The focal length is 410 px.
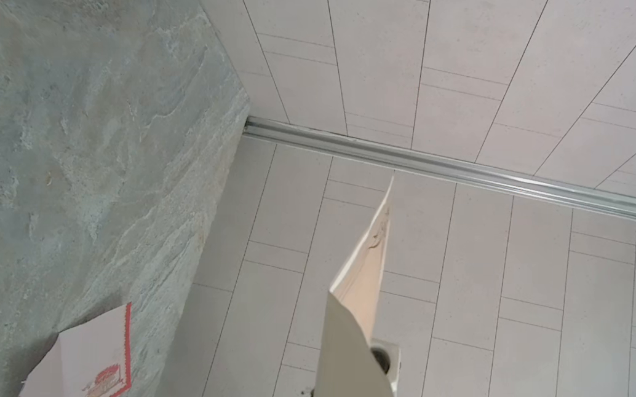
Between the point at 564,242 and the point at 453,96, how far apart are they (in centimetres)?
35.6

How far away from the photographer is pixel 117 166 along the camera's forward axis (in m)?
0.52

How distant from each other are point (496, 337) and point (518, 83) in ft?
1.35

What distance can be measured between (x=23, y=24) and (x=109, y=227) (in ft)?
0.69

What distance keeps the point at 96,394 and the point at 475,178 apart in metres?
0.66

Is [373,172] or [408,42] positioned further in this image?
[373,172]

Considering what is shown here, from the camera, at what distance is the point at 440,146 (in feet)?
2.45

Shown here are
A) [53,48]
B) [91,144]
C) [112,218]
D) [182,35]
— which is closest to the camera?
[53,48]

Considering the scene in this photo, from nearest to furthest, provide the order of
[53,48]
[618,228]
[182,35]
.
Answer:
[53,48]
[182,35]
[618,228]

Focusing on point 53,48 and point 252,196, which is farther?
point 252,196

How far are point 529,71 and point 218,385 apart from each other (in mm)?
685

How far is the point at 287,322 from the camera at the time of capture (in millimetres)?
757

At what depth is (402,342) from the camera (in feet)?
2.33

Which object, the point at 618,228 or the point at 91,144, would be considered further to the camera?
the point at 618,228

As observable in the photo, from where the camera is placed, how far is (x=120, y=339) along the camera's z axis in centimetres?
56.7

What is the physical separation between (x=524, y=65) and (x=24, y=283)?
1.939 feet

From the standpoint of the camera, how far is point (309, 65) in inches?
25.99

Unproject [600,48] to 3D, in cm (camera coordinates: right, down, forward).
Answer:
(33.7, -16.8, 44.5)

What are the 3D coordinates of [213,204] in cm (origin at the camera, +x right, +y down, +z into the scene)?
(-16.9, 1.2, 74.5)

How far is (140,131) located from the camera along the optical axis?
546 millimetres

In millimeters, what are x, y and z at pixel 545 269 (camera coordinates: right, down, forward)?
(425, 125, 698)

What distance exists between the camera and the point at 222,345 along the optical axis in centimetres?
76.5

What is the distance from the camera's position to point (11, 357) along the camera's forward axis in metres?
0.44
